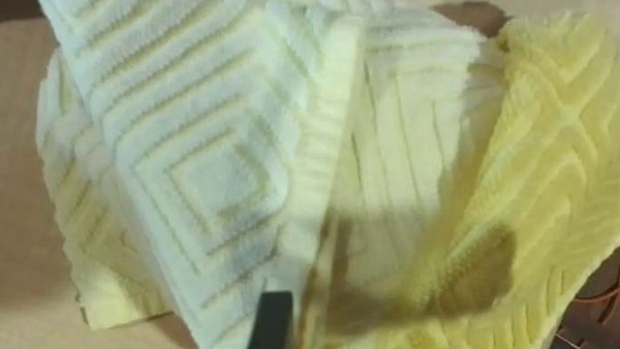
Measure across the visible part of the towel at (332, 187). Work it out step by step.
True span ≈ 22.7 cm
Opposite edges: (39, 103), (599, 264)
Apparent span = √((599 − 39)² + (264 − 103)²) = 583 px
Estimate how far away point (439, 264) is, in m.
0.20
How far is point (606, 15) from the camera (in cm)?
30.0
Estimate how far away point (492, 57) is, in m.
0.23
